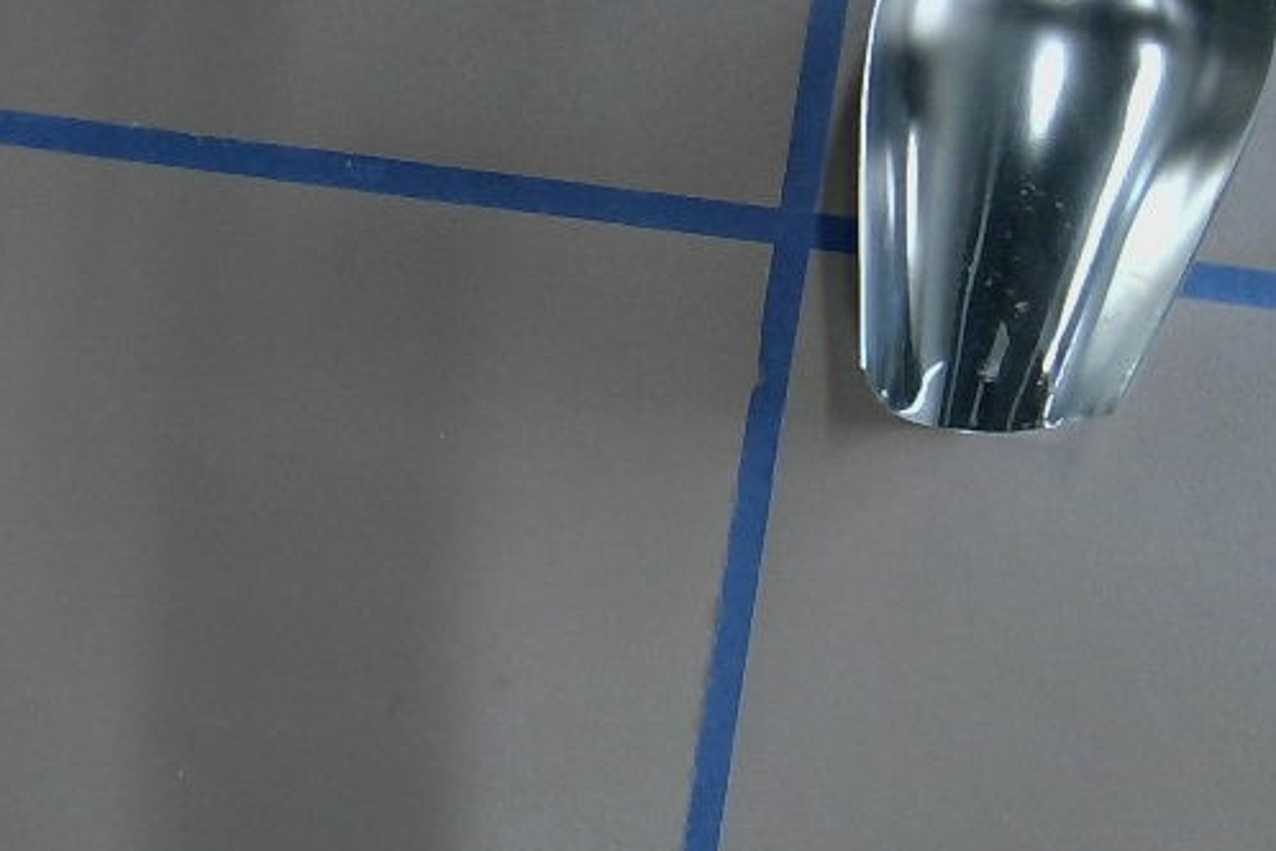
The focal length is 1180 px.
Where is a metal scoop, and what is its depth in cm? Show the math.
Pixel: (1056, 132)
Opposite edges: (862, 67), (1221, 195)
Size in the image = sqrt((1221 - 862)^2 + (195 - 67)^2) = 381 px
Physical size: about 9.4 cm
Depth = focal length * physical size / size in the image = 1180 * 9.4 / 381 = 29.1 cm
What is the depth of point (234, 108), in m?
0.335
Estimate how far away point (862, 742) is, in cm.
33.5
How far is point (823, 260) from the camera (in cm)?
32.9
